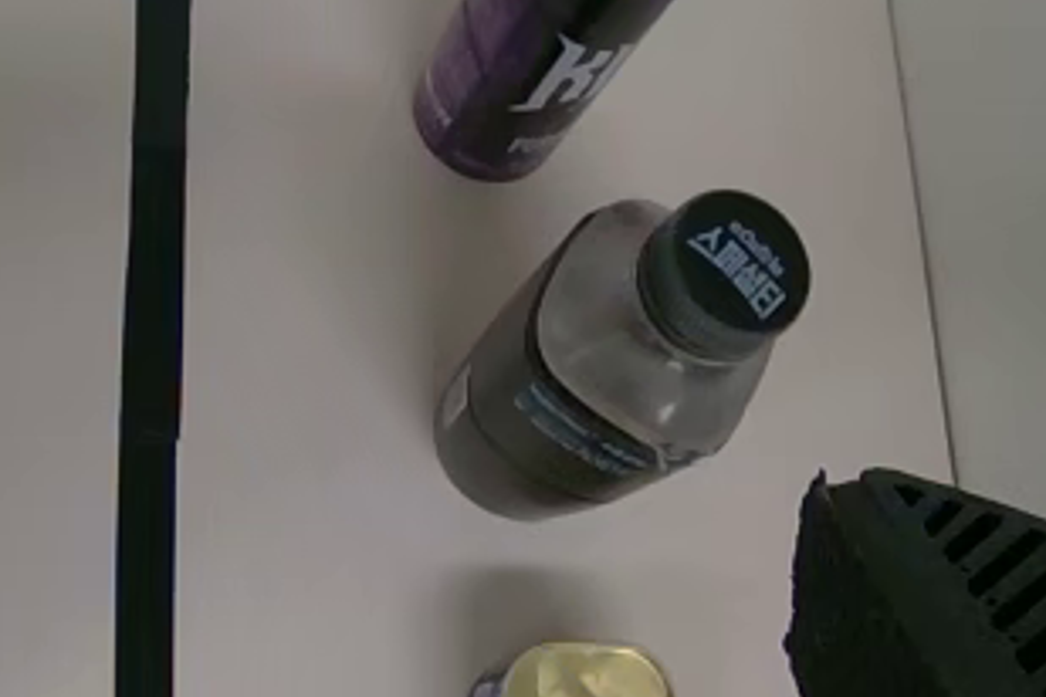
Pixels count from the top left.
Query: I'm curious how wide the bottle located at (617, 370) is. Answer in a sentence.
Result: The estimated width of the bottle located at (617, 370) is 6.9 centimeters.
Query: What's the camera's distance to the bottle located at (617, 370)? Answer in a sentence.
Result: In camera coordinates, the bottle located at (617, 370) has a depth of 34.8 centimeters.
